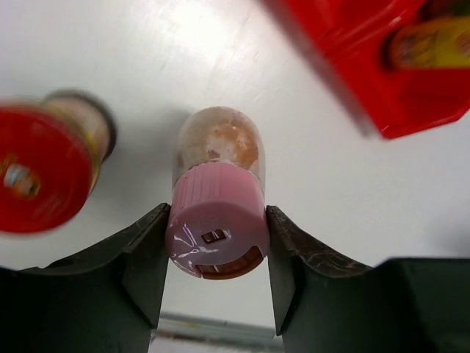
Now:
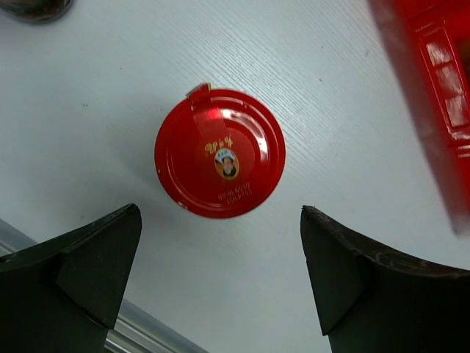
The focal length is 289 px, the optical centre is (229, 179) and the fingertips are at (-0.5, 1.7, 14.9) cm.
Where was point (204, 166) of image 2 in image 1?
out of view
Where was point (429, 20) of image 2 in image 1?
out of view
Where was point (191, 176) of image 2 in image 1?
out of view
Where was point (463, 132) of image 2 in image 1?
[342, 32]
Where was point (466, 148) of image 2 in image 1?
[351, 48]
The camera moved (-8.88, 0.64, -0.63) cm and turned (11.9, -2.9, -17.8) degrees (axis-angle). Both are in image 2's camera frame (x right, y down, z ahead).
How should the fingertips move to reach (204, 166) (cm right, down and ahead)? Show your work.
Match in image 1: out of view, so can't triangulate
Depth by eye ≈ 14.2 cm
Right of the camera = (x − centre x) × depth / focal length = (204 − 229) × 14.2 / 289 = -1.2 cm
Down from the camera = (y − centre y) × depth / focal length = (166 − 179) × 14.2 / 289 = -0.6 cm
Offset = (right, down, depth) − fingertips = (-1.2, -0.6, 14.2) − (-0.5, 1.7, 14.9) = (-0.7, -2.3, -0.7) cm
Between the fingers? no
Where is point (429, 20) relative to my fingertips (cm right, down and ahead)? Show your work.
Match in image 1: out of view, so can't triangulate
Depth by eye ≈ 23.4 cm
Right of the camera ≈ 16.4 cm
Down from the camera ≈ -13.0 cm
Offset = (right, down, depth) − fingertips = (16.4, -13.0, 23.4) − (-0.5, 1.7, 14.9) = (16.9, -14.7, 8.5) cm
Between the fingers? no
